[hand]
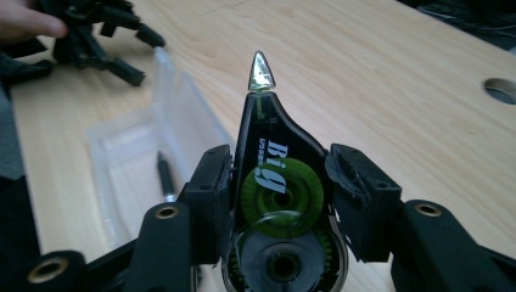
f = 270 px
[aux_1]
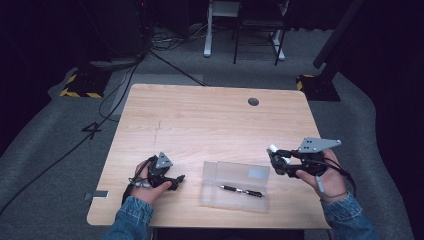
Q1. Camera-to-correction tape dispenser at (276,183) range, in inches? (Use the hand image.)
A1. 3.6 inches.

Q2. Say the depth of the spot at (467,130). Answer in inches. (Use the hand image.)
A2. 11.5 inches.

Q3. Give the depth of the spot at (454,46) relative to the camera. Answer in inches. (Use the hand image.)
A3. 15.1 inches.

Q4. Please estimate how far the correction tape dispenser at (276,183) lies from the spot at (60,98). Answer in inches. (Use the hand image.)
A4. 14.2 inches.

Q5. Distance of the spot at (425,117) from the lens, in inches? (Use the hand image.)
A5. 12.0 inches.

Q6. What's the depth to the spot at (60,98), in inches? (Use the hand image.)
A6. 13.1 inches.

